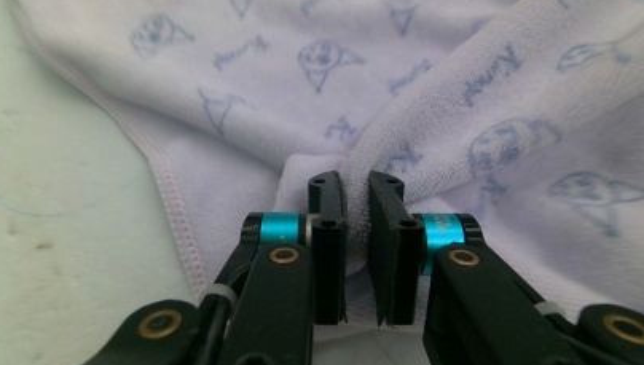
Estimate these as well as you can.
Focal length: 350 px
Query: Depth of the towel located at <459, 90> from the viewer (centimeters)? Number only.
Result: 12.9
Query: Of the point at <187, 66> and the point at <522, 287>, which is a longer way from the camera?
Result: point at <187, 66>
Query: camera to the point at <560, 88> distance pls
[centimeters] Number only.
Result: 12.6
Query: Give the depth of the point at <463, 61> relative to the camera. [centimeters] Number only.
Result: 13.5
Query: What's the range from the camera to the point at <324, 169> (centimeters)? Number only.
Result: 11.4
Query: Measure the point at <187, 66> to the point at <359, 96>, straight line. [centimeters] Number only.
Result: 7.9
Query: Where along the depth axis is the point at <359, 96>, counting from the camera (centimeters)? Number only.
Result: 14.5
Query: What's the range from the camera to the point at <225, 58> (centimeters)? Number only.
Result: 15.9
